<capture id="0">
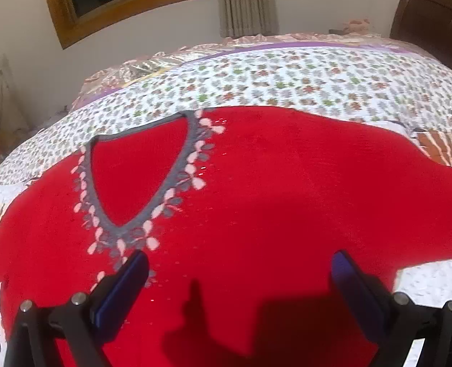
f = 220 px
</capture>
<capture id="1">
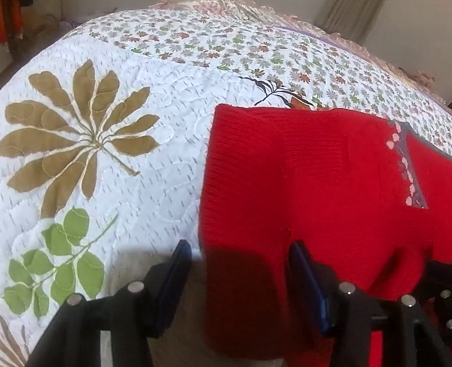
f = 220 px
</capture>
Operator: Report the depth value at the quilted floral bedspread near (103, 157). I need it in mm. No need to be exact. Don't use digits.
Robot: One hundred forty-two millimetres.
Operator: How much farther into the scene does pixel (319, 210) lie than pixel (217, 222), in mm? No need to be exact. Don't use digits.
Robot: Twenty-six millimetres.
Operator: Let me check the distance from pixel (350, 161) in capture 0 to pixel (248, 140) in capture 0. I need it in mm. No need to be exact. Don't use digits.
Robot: One hundred three millimetres.
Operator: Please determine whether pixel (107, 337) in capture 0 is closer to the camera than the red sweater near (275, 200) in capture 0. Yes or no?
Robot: Yes.
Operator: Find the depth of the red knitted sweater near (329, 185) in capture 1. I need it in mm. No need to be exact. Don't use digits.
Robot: One hundred fifty-two millimetres.
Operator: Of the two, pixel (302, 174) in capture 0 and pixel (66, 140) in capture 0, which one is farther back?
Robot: Pixel (66, 140) in capture 0.
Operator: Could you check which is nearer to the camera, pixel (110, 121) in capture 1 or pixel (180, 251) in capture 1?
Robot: Pixel (180, 251) in capture 1.
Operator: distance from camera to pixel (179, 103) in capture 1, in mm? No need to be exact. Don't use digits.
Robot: One hundred sixty-eight millimetres.
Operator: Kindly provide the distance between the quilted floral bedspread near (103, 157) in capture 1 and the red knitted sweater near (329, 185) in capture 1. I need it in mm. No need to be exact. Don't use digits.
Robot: One hundred sixty-eight millimetres.
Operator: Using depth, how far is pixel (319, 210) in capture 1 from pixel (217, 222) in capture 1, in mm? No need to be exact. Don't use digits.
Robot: Seventy-three millimetres.
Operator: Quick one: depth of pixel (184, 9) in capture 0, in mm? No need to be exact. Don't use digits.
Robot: One thousand two hundred seventy-seven millimetres.
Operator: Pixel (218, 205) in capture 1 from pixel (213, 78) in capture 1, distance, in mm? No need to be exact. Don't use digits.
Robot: One hundred twenty-nine millimetres.
